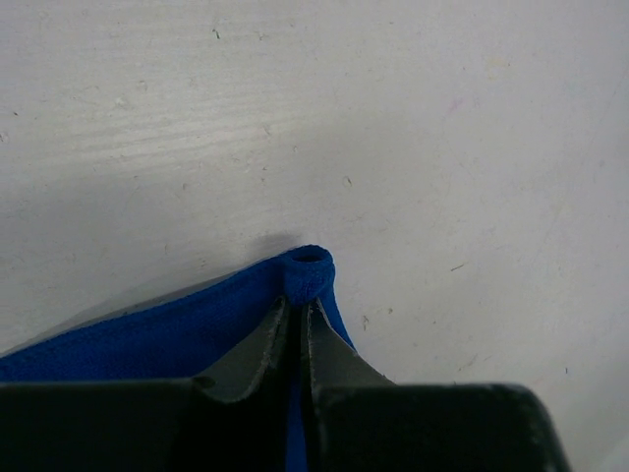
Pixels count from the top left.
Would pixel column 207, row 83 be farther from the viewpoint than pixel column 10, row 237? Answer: yes
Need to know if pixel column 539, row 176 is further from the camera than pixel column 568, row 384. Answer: no
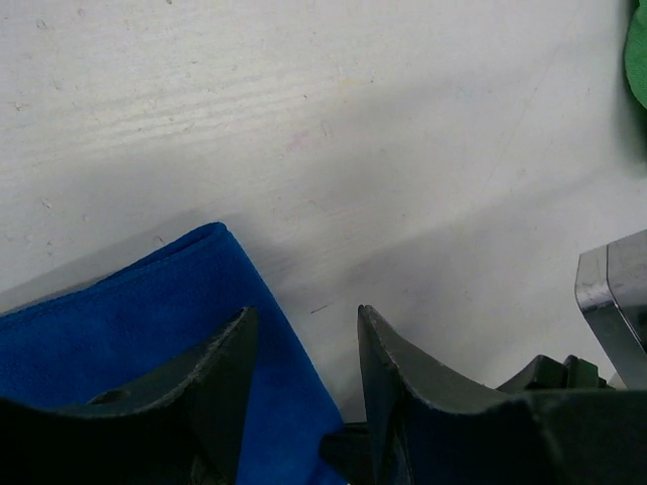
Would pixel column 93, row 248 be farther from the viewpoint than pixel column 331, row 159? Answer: no
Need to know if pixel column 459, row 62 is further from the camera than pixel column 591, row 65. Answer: no
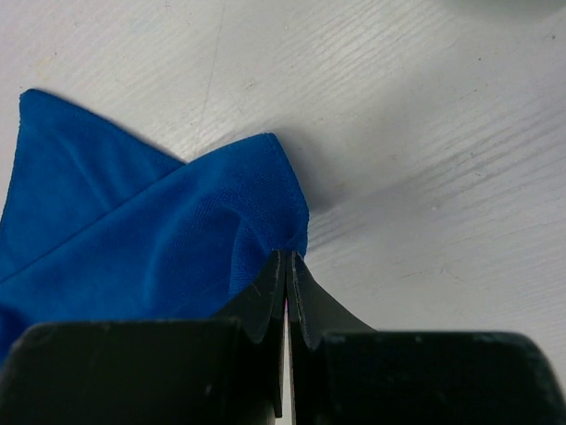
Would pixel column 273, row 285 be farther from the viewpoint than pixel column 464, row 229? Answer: no
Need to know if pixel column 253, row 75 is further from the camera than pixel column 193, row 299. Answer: no
